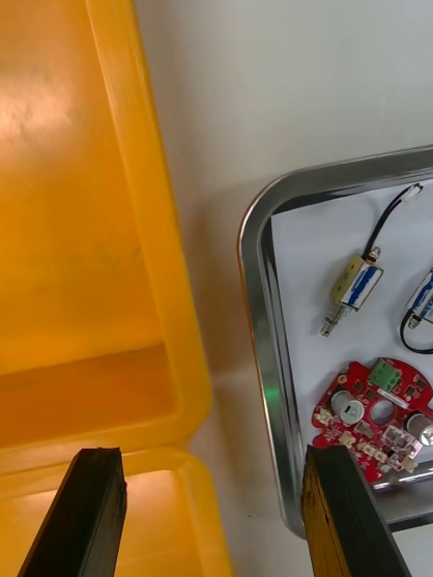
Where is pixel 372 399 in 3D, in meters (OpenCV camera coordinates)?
(0.104, 0.074, 0.274)

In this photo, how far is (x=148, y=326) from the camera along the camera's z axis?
9.95 inches

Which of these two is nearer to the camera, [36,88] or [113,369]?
[36,88]

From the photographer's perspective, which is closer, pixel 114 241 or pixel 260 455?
pixel 114 241

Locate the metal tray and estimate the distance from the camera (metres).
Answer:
(257,297), 0.218 metres

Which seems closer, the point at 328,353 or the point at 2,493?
the point at 2,493

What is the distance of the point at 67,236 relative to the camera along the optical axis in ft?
0.75

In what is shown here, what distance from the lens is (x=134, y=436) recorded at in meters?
0.20

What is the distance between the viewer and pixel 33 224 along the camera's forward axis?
0.734 ft

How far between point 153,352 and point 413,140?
0.648ft

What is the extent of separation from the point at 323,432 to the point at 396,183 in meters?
0.17

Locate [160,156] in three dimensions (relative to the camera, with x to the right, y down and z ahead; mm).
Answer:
(-22, -51, 155)

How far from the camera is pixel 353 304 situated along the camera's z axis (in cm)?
24.4

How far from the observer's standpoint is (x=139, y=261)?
0.778 feet

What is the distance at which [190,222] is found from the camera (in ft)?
0.76

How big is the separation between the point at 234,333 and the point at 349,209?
10.2 centimetres

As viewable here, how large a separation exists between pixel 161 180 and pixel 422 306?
7.61 inches

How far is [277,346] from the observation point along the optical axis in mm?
236
